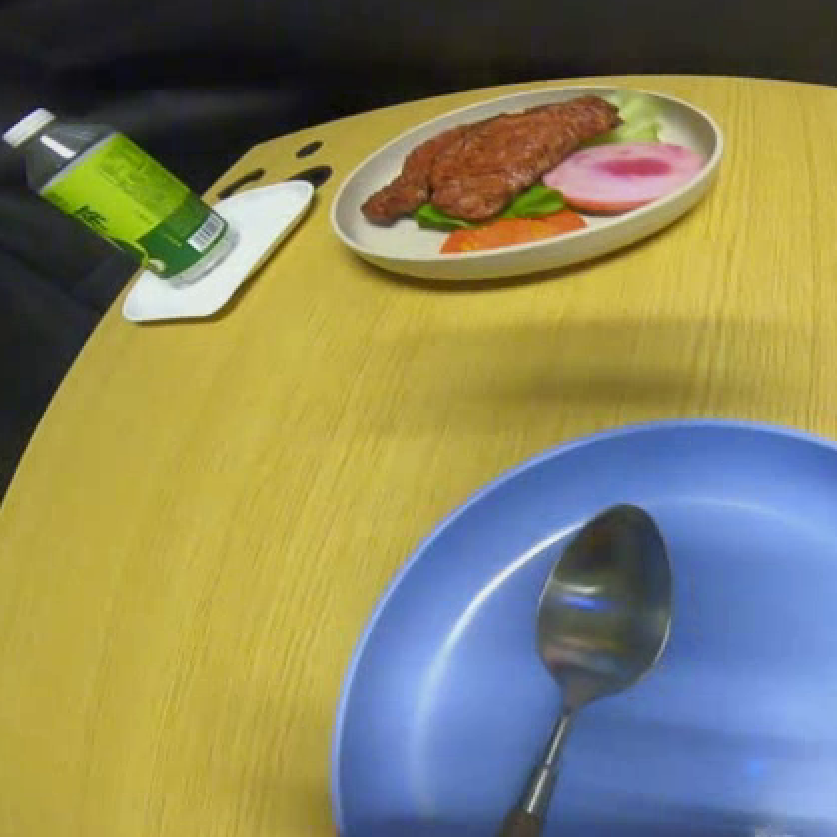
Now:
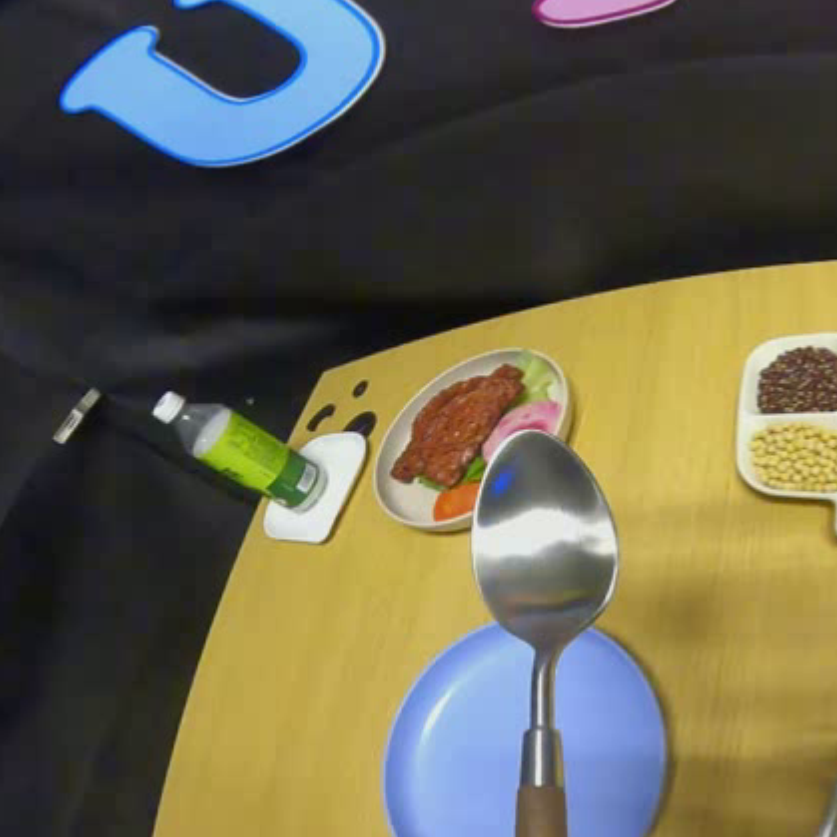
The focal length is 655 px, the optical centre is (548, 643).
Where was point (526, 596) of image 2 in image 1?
moved
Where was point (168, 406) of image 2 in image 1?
[29, 125]
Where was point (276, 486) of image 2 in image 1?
[155, 238]
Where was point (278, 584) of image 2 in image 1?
[127, 395]
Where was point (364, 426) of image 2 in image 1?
[314, 176]
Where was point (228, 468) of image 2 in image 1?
[89, 207]
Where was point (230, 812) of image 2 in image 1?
[28, 791]
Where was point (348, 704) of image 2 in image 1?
[234, 600]
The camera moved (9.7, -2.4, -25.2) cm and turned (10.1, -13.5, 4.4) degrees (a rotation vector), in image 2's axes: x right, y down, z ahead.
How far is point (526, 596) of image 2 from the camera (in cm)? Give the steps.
In image 1: it moved, so can't triangulate
Depth by eye ≈ 15.6 cm
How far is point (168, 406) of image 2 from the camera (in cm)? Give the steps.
In image 1: (29, 125)
Lens distortion: too large to triangulate
Depth by eye ≈ 49.9 cm
